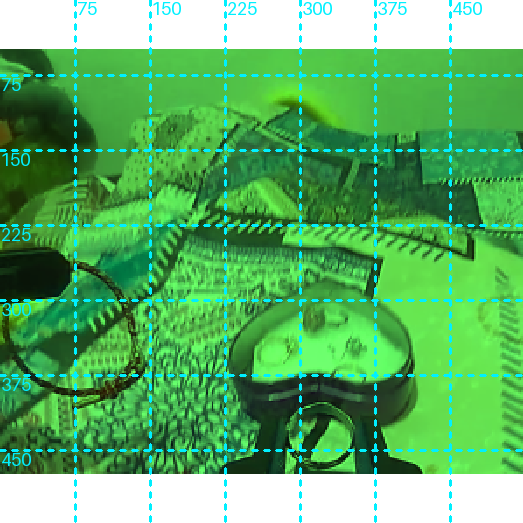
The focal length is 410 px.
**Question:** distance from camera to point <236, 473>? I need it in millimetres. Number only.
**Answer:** 87

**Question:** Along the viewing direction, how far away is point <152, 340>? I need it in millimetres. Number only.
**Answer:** 285

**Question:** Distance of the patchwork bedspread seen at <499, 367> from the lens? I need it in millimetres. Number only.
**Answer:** 211

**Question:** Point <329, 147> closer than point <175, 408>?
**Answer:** No

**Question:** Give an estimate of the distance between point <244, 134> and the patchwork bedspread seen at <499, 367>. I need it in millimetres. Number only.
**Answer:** 563

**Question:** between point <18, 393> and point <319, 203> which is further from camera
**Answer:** point <319, 203>

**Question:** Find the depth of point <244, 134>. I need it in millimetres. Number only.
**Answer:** 671

